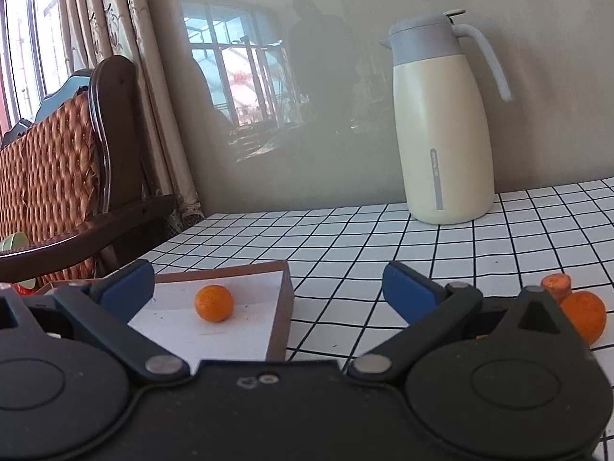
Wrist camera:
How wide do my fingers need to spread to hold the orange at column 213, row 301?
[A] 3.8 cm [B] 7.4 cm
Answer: A
